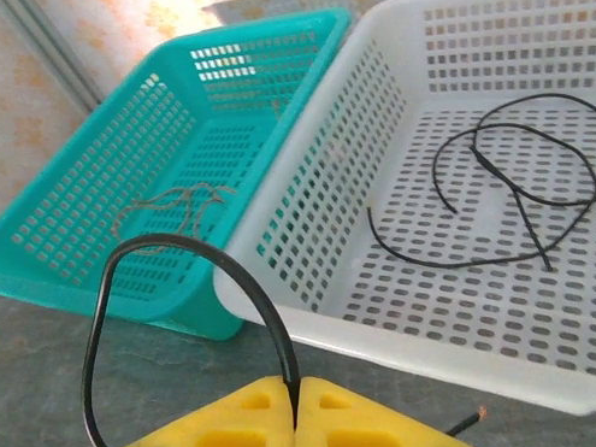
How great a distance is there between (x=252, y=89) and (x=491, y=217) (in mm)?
315

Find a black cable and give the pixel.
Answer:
(176,240)

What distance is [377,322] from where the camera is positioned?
339 millimetres

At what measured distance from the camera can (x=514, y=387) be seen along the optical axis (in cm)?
18.9

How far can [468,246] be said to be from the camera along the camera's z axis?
0.354m

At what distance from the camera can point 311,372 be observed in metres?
0.339

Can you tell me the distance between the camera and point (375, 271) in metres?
0.368

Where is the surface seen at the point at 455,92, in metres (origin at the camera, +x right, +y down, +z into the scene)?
(0.155, -0.129, 0.460)

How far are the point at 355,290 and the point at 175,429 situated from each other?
301 millimetres

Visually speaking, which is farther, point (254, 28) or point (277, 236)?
point (254, 28)

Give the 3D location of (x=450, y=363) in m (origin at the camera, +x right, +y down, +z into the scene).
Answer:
(0.066, 0.061, 0.203)

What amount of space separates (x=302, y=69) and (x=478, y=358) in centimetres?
38.4

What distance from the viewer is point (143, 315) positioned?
27.5cm

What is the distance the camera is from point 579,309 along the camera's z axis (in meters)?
0.298

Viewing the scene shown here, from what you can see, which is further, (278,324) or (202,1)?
(202,1)

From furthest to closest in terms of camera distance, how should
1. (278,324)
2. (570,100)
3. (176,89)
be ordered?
(176,89)
(570,100)
(278,324)

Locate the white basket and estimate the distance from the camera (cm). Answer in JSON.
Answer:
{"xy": [450, 356], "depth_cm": 20.6}

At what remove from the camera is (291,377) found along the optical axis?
88mm

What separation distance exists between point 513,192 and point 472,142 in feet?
0.244
